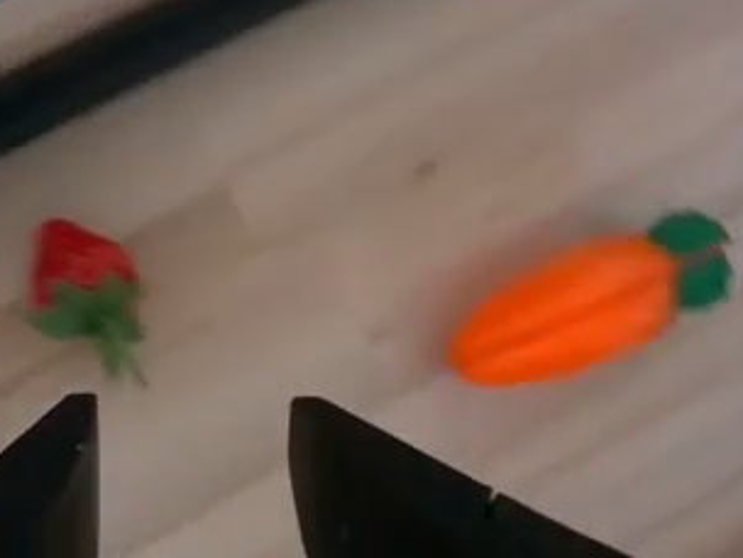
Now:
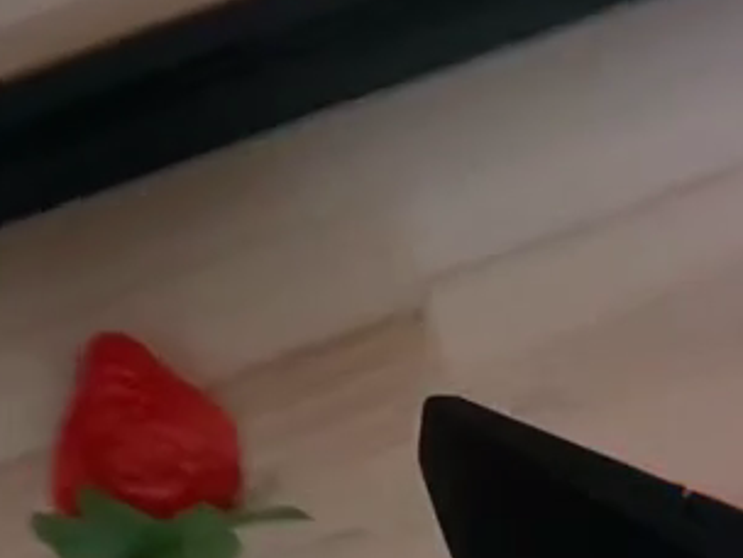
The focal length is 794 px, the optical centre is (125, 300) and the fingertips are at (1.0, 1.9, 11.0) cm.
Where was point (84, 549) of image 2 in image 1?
[57, 324]
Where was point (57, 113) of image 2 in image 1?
[12, 99]
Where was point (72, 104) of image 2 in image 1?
[19, 92]
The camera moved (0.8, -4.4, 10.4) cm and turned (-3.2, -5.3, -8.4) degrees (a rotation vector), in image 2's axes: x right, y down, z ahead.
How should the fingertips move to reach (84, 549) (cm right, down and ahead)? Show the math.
In image 1: (57, 324)
Lens distortion: small
Corrected for the turn = (57, 324) rotated by (3.2, 5.3, 8.4) degrees = (131, 275)
Disparity in y = 275 − 549 = -274 px
Pixels from centre = 275 − 300 = -25 px
Depth = (focal length × move down − pixels from centre × move ahead) / disparity = (794 × (-4.4) − (-25) × 10.4) / (-274) = (-3493.6 − (-260)) / (-274) = -3233.6 / (-274) = 11.8 cm
Right of the camera = (x − centre x) × depth / focal length = (84 − 125) × 11.8 / 794 = -0.6 cm
Down from the camera = (y − centre y) × depth / focal length = (549 − 300) × 11.8 / 794 = 3.7 cm
Offset = (right, down, depth) − fingertips = (-0.6, 3.7, 11.8) − (1.0, 1.9, 11.0) = (-1.6, 1.8, 0.8) cm
Would the fingertips close on that exact spot? no
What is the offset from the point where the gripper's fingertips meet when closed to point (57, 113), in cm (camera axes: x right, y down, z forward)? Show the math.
In image 1: (12, 99)
Lens distortion: small
Corrected for the turn = (12, 99) rotated by (3.2, 5.3, 8.4) degrees = (119, 44)
Disparity in y = 44 − 113 = -69 px
Pixels from centre = 44 − 300 = -256 px
Depth = (focal length × move down − pixels from centre × move ahead) / disparity = (794 × (-4.4) − (-256) × 10.4) / (-69) = (-3493.6 − (-2662.4)) / (-69) = -831.2 / (-69) = 12.0 cm
Right of the camera = (x − centre x) × depth / focal length = (57 − 125) × 12.0 / 794 = -1.0 cm
Down from the camera = (y − centre y) × depth / focal length = (113 − 300) × 12.0 / 794 = -2.8 cm
Offset = (right, down, depth) − fingertips = (-1.0, -2.8, 12.0) − (1.0, 1.9, 11.0) = (-2.0, -4.7, 1.0) cm
Would the fingertips close on that exact spot? no
